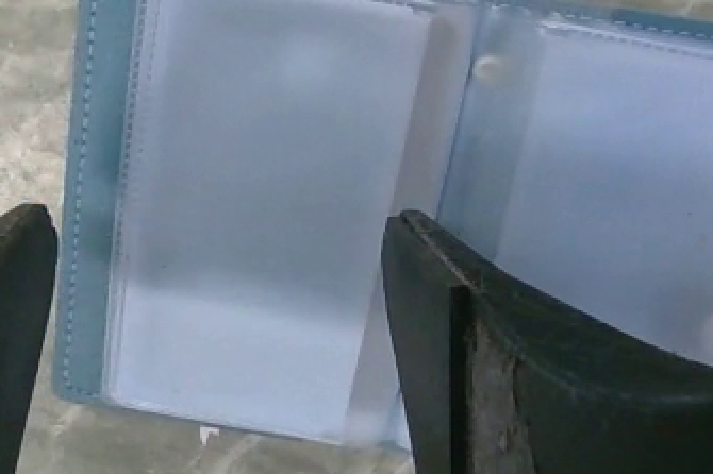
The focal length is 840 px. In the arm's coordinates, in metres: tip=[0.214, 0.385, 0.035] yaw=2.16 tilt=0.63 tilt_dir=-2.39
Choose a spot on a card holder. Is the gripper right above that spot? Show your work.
Card holder: at (671, 175)
Going straight down, the gripper lands at: (249, 175)
Offset right in the image ≈ 0.084 m
Offset up in the image ≈ 0.003 m
Image right, in the arm's axes = (cos(yaw), sin(yaw)) = (cos(2.16), sin(2.16)) = (-0.556, 0.831)
Image up, in the arm's axes = (-sin(yaw), cos(yaw)) = (-0.831, -0.556)
Move = offset right × image right + offset up × image up = 0.084 × (-0.556, 0.831) + 0.003 × (-0.831, -0.556) = (-0.049, 0.068) m
New position = tip + move = (0.214, 0.385) + (-0.049, 0.068) = (0.165, 0.453) m
Length of the move = √((-0.049)² + 0.068²) = 0.084 m
Lined up (within 0.02 m)? 0.084 ≥ 0.02, so no
